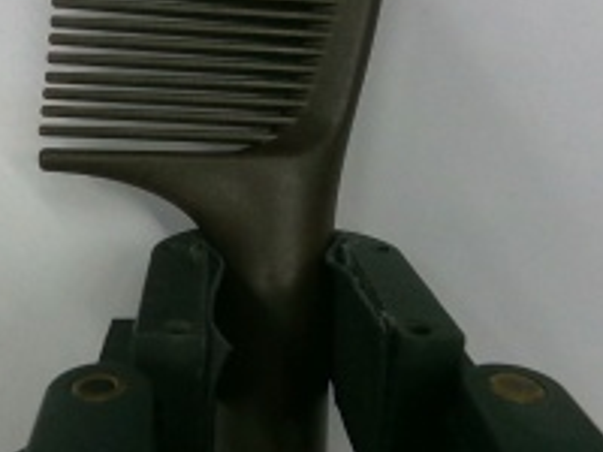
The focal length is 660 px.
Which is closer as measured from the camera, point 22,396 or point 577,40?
point 22,396

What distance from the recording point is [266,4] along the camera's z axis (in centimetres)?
8.0

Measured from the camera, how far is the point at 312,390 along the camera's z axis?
0.086 meters

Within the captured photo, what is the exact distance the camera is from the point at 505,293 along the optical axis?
4.82 inches

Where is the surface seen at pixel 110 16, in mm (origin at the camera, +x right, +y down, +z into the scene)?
(-24, -26, 81)

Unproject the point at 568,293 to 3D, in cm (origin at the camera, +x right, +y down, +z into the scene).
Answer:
(4.8, 1.2, 12.6)

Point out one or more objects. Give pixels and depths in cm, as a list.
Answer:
- dark comb [242, 52]: 7.9 cm

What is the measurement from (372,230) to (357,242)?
0.025 meters

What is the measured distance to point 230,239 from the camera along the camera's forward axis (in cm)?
8.1

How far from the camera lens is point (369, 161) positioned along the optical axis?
0.114 m

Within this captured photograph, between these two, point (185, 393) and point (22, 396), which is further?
point (22, 396)

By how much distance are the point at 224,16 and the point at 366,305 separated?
3.8cm

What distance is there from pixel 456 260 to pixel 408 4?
1.76 inches

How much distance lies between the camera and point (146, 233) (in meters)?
0.101

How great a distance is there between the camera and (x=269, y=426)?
0.083m

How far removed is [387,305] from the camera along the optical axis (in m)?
0.076

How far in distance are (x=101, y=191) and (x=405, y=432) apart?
6.0cm

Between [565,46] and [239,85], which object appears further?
[565,46]
